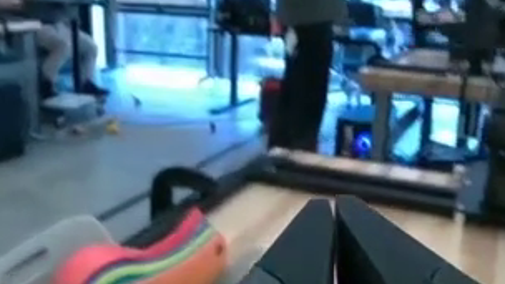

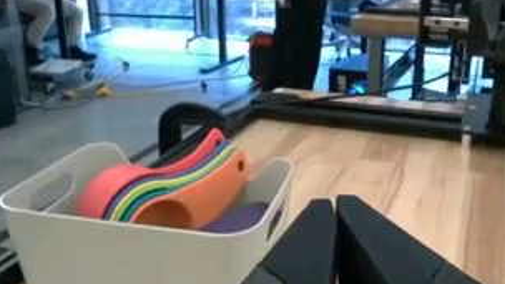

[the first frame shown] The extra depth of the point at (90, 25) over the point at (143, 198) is 1.94 meters.
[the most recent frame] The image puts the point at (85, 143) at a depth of 3.30 meters.
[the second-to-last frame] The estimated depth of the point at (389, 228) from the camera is 0.09 meters.
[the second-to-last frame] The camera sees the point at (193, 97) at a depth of 5.34 meters.
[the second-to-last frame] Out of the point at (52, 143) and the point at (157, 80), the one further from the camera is the point at (157, 80).
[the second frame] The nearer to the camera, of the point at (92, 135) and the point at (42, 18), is the point at (92, 135).
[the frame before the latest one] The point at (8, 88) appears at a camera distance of 3.50 meters.
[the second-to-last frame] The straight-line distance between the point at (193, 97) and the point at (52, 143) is 1.65 meters.
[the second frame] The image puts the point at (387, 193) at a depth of 0.58 meters.
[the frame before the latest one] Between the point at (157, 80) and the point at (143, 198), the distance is 2.79 meters.
